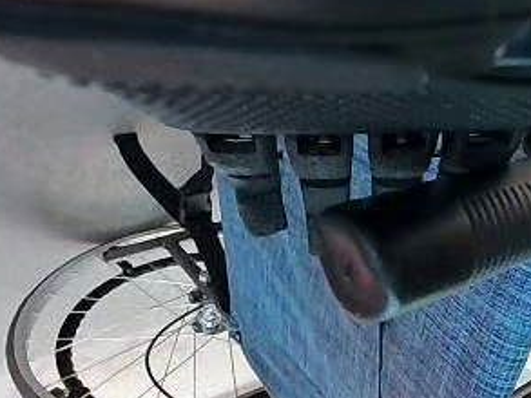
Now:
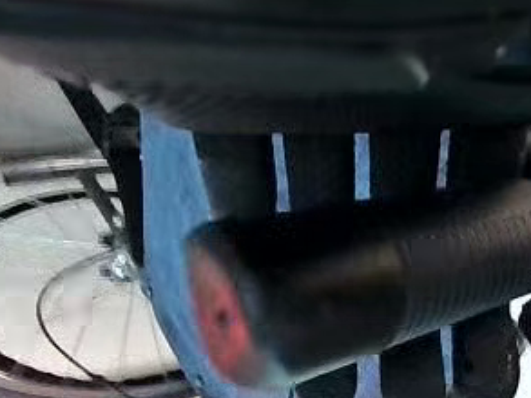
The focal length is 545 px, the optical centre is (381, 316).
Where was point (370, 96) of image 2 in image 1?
on the gripper
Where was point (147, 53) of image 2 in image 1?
on the gripper
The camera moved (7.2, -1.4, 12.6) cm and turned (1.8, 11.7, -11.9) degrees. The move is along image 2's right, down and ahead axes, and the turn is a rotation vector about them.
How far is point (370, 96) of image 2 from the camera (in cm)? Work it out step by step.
In image 1: it moves with the camera, so can't triangulate
Depth ≈ 7.0 cm
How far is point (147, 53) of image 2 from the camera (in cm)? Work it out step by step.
In image 1: it moves with the camera, so can't triangulate
Depth ≈ 5.6 cm
